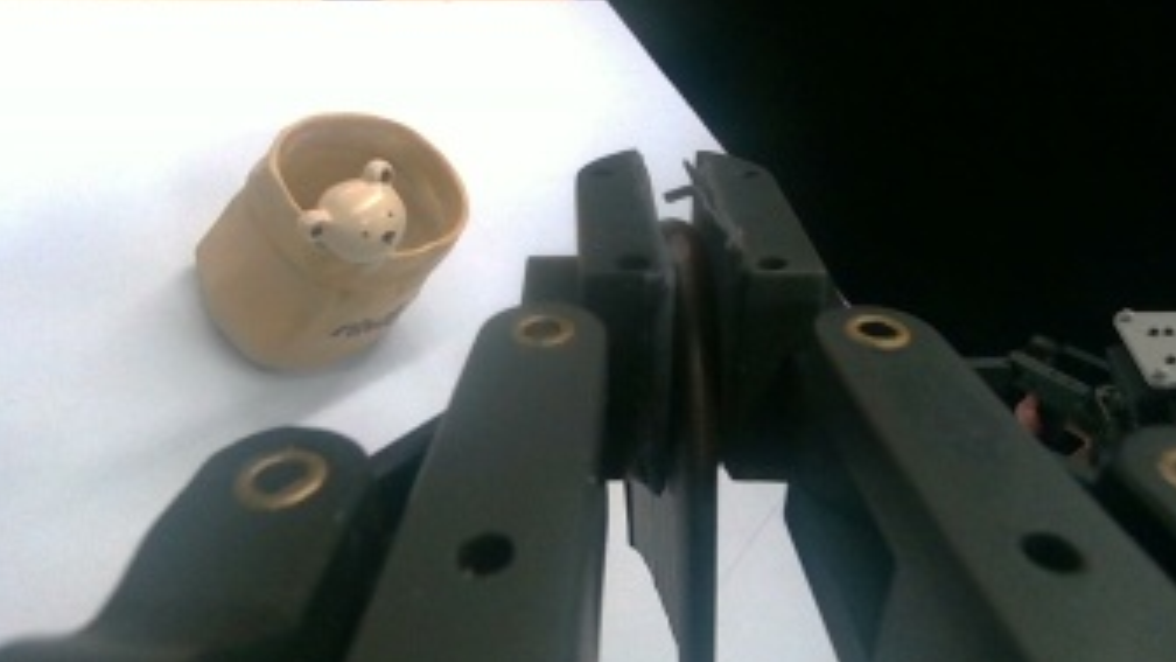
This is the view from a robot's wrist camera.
Prompt: For this image, determine the depth of the comb.
Response: The comb lies at roughly 9.8 centimeters from the camera.

Prompt: How wide do my fingers need to spread to hold the cup?
Response: The true width of the cup is 7.2 centimeters.

Prompt: Work out how long the cup is.
Response: The overall length of the cup works out to 10.6 centimeters.

Prompt: What's the depth of the cup in this frame?
Response: The range from the camera to the cup is 25.5 centimeters.

